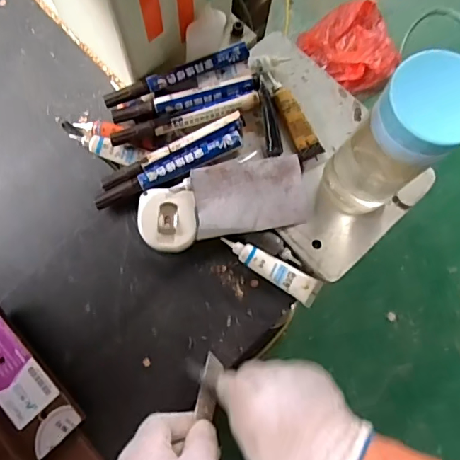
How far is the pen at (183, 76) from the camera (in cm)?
54.0
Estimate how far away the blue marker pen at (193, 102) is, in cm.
54.2
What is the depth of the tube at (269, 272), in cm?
50.8
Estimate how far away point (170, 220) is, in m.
0.506
